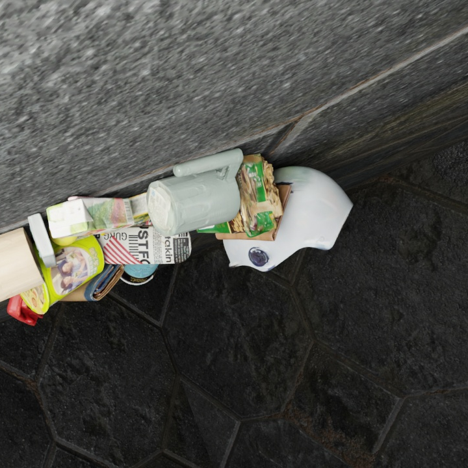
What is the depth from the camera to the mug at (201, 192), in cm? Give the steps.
Opposite edges: (147, 208), (237, 184)
Physical size across the view ≈ 12.6 cm
Size in pixels = √((237 − 147)² + (208 − 184)²) = 93 px
Focal length ≈ 600 px
Distance from the camera = focal length × physical size ÷ size in pixels = 600 × 12.6 ÷ 93 = 81.3 cm
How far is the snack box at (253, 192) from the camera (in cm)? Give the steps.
Opposite edges: (252, 154), (252, 239)
Physical size across the view ≈ 13.1 cm
Size in pixels = 239 − 154 = 85 px
Distance from the camera = focal length × physical size ÷ size in pixels = 600 × 13.1 ÷ 85 = 92.5 cm
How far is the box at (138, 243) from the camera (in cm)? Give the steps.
Opposite edges: (100, 246), (191, 245)
Physical size across the view ≈ 14.9 cm
Size in pixels = √((191 − 100)² + (246 − 245)²) = 91 px
Distance from the camera = focal length × physical size ÷ size in pixels = 600 × 14.9 ÷ 91 = 98.2 cm
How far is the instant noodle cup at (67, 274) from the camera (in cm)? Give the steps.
Opposite edges: (23, 300), (99, 243)
Physical size across the view ≈ 14.9 cm
Size in pixels = √((99 − 23)² + (300 − 243)²) = 95 px
Distance from the camera = focal length × physical size ÷ size in pixels = 600 × 14.9 ÷ 95 = 94.1 cm
